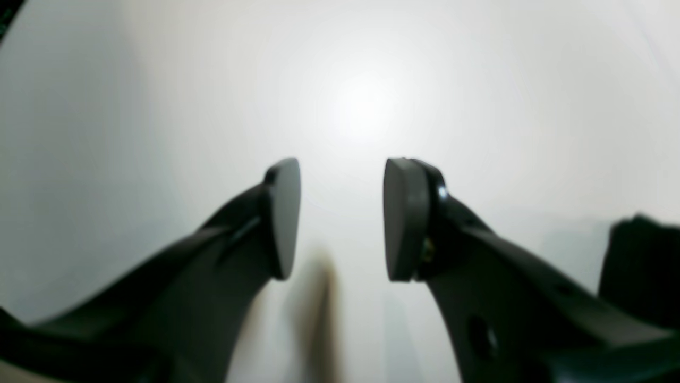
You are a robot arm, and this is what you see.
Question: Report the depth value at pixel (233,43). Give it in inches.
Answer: The camera is 7.8in from pixel (233,43).

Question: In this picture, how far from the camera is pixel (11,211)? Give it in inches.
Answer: Roughly 6.6in.

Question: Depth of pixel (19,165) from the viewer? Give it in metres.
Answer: Its depth is about 0.171m.

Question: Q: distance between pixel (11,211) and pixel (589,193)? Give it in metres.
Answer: I'd say 0.384m.

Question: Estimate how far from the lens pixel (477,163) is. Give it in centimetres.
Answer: About 20.7cm from the camera.

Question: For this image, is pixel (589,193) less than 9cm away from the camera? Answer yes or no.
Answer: no

